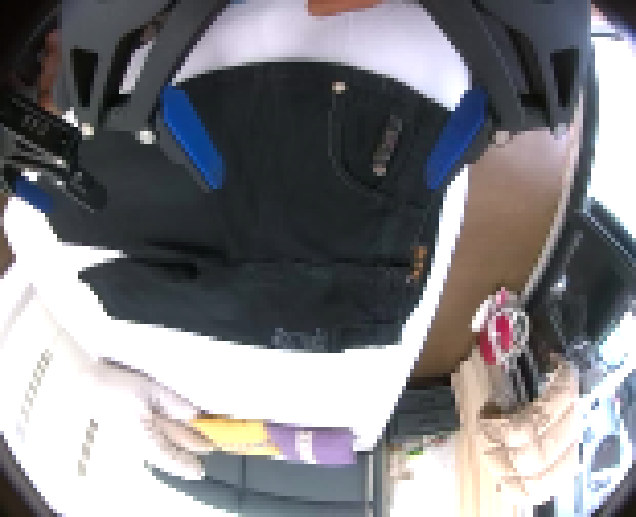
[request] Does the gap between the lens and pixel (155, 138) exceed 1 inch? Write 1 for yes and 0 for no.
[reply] 1
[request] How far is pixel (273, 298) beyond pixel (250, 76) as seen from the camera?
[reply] 7.2 inches
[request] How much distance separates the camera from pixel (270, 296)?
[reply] 14.8 inches
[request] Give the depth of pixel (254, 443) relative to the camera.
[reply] 40.8 inches
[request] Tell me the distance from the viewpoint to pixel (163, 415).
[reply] 34.9 inches
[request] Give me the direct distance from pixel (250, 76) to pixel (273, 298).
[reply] 12.4 inches
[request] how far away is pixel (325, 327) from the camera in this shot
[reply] 16.2 inches
